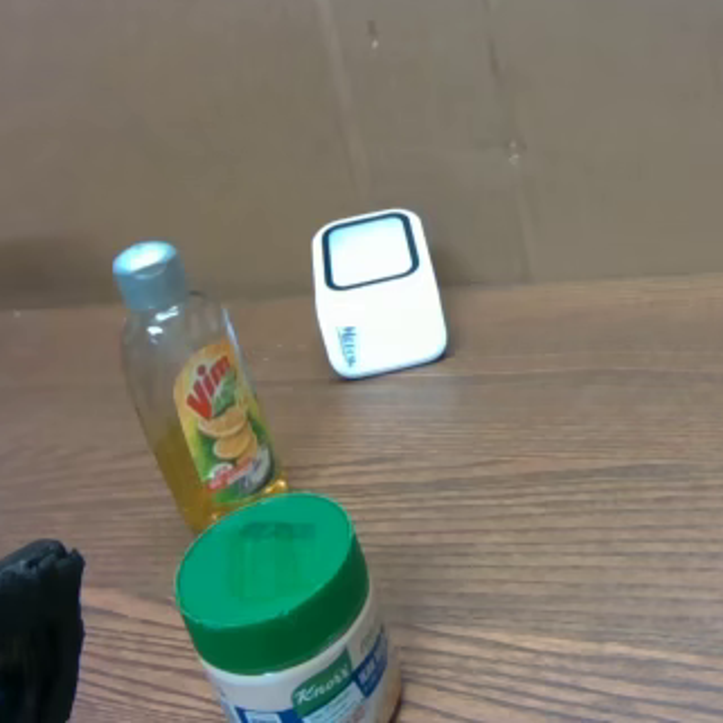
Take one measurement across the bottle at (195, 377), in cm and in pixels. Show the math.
Actual size ~ 5.9 cm
Opposite edges: (131, 400), (242, 361)
Apparent size = sqrt((242 - 131)**2 + (400 - 361)**2) = 118 px
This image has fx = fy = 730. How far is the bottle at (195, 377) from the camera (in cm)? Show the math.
Depth = focal length * actual size / apparent size = 730 * 5.9 / 118 = 36.5 cm
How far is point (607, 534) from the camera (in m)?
0.358
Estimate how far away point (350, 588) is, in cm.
25.6
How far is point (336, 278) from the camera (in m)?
0.549
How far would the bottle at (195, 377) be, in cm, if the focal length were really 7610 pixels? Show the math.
Depth = focal length * actual size / apparent size = 7610 * 5.9 / 118 = 380.5 cm
